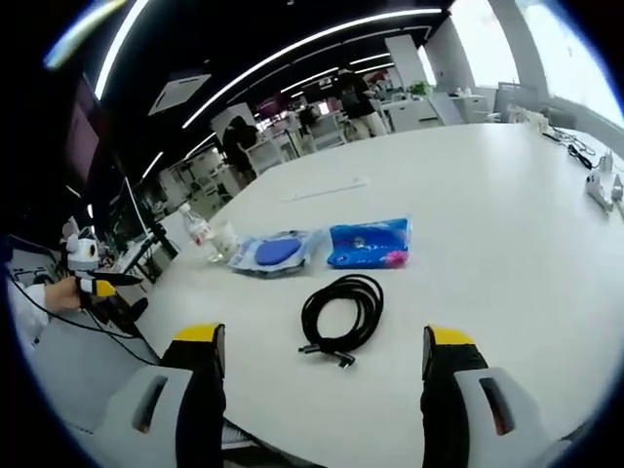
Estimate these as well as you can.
**Question:** Which is closest to the camera between the bottle and the blue packet seen at (370, 244)? Use a full sentence.
**Answer:** Comparing how far the bottle and the blue packet seen at (370, 244) are from the camera, the nearer is the blue packet.

**Question:** Length of the blue packet seen at (370, 244) (longest side)? Round it. Use a full sentence.
**Answer:** Taking its longest dimension, the blue packet seen at (370, 244) measures about 13 cm.

